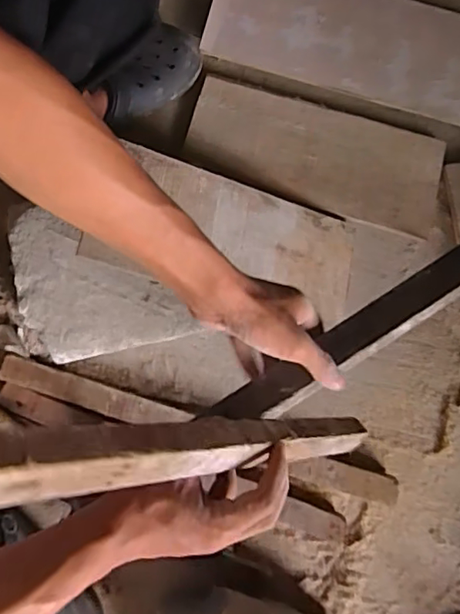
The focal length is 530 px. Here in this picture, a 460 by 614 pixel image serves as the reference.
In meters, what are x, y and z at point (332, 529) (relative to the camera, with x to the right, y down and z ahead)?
(0.112, 0.238, 0.735)

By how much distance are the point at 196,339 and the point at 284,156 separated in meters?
0.273

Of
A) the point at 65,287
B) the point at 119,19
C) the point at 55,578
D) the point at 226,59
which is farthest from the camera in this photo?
the point at 226,59

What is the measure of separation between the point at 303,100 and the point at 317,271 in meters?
0.242

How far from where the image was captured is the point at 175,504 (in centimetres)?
43.4

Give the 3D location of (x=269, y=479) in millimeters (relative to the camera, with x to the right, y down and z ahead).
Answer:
(26, 119, 461)

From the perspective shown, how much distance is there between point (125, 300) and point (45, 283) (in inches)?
3.85

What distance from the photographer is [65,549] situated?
0.398 metres

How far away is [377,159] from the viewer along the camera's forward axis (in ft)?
2.433

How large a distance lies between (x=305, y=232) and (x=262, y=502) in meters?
0.359

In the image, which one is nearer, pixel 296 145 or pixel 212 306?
pixel 212 306

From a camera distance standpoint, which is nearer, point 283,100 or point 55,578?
point 55,578

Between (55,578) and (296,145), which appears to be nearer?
(55,578)

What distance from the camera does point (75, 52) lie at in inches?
16.44

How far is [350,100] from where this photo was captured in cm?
73.7

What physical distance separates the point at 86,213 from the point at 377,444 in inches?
21.45

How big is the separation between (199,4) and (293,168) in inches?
10.95

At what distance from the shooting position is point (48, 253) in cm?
63.2

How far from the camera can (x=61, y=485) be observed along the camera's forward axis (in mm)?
306

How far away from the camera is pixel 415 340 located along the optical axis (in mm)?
765

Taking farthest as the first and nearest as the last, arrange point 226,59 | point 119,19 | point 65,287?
point 226,59
point 65,287
point 119,19

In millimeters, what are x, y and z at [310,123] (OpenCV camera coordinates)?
(114, -262, 724)

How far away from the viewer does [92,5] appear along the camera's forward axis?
0.363m
